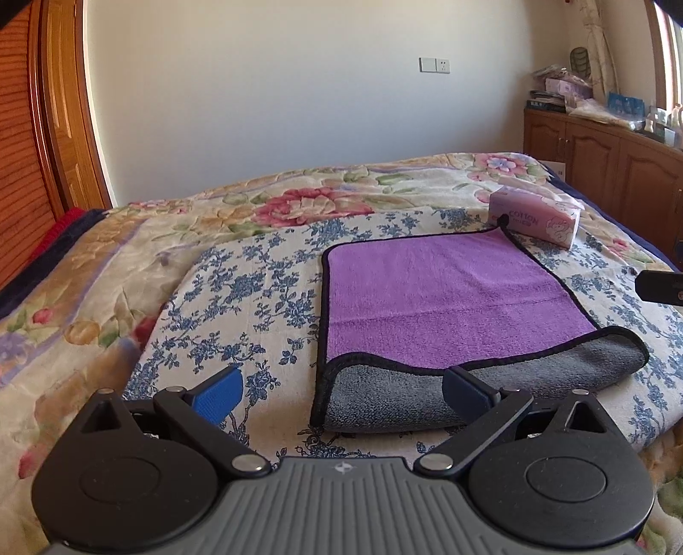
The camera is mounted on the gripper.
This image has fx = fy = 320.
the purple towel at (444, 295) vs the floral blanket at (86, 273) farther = The floral blanket.
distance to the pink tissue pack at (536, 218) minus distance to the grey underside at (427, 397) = 224mm.
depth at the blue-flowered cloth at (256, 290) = 381mm.
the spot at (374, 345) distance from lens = 276mm.
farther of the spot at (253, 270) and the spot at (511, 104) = The spot at (511, 104).
